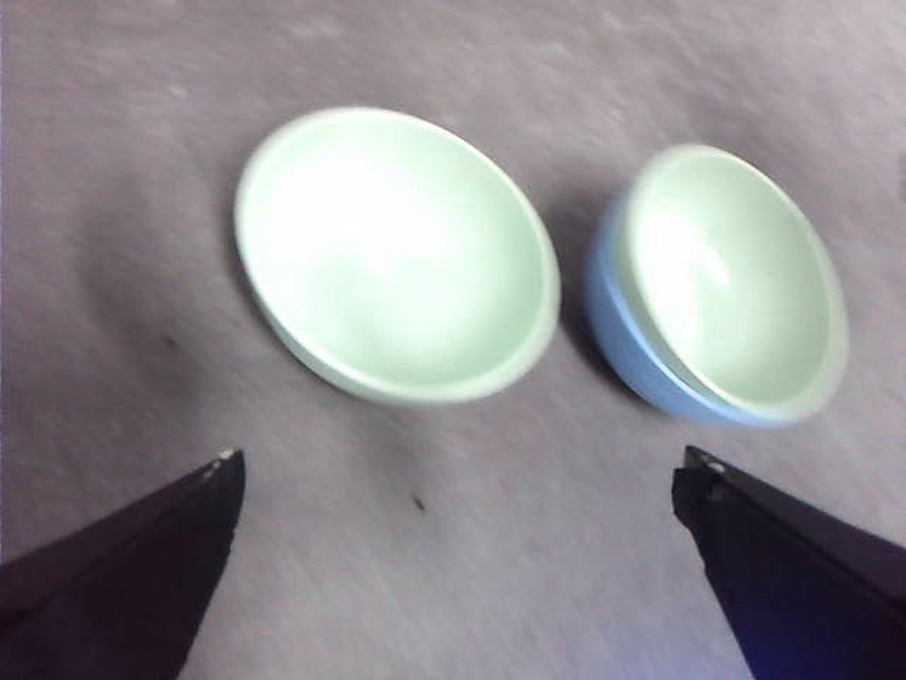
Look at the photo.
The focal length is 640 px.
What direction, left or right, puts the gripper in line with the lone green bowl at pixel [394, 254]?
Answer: Left
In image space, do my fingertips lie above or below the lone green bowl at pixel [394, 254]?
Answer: Below
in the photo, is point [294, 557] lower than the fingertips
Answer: Yes
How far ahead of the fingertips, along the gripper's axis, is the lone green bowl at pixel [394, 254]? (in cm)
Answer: 21.0 centimeters
